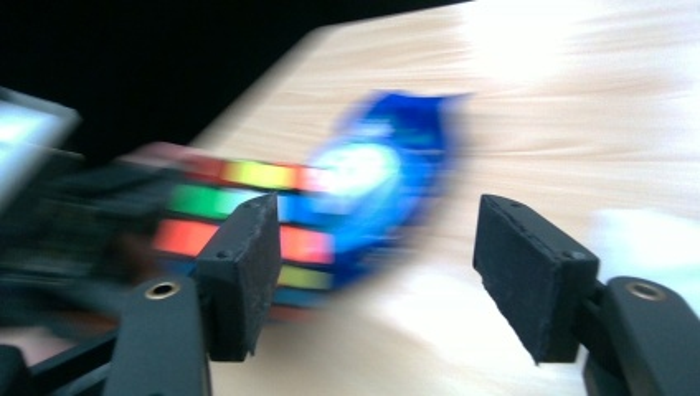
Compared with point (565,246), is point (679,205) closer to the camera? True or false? false
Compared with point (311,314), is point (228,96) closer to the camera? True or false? false
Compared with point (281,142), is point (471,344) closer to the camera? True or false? true
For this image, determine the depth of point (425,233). around 25 cm
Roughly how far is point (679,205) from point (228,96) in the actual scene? around 113 cm
